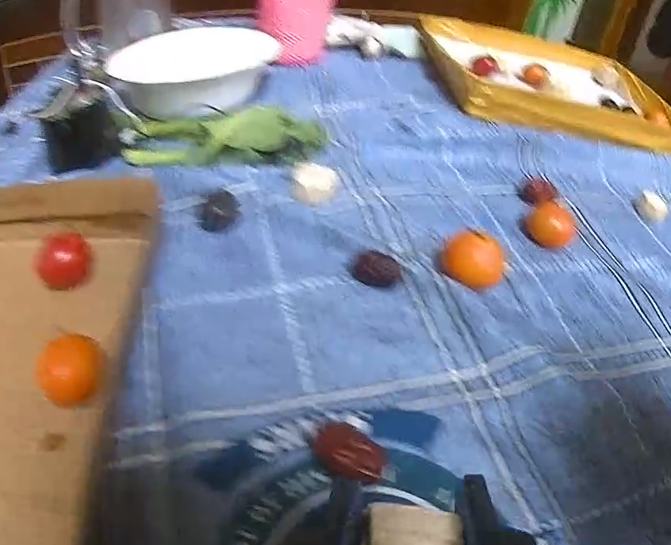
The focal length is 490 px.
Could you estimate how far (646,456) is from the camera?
189mm

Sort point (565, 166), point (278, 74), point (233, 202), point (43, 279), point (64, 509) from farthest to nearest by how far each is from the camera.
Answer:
point (278, 74) → point (565, 166) → point (233, 202) → point (43, 279) → point (64, 509)

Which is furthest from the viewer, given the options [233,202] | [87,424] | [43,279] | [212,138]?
[212,138]

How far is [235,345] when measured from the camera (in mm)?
225

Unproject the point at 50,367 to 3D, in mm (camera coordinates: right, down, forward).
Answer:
(-122, 34, 178)

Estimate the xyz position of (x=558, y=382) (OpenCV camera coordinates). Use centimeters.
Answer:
(11.1, 5.3, 22.0)

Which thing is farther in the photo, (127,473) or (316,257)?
(316,257)

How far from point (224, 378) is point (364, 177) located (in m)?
0.181

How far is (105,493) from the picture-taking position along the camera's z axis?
0.542ft

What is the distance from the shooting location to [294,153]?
333 millimetres

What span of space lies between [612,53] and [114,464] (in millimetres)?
1223

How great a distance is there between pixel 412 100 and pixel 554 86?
190mm

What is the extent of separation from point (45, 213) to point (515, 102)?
0.401 meters

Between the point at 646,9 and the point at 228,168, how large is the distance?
13.783ft

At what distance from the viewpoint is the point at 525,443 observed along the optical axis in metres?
0.193

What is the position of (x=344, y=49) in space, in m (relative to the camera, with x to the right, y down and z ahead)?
(0.003, -0.274, 0.552)

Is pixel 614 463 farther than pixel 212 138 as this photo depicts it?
No

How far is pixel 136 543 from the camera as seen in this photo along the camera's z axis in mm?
152

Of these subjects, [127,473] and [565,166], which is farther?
[565,166]

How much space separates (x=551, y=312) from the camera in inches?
10.13

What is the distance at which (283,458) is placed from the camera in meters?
0.184

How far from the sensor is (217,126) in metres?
0.315

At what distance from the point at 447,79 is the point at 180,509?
0.466 meters
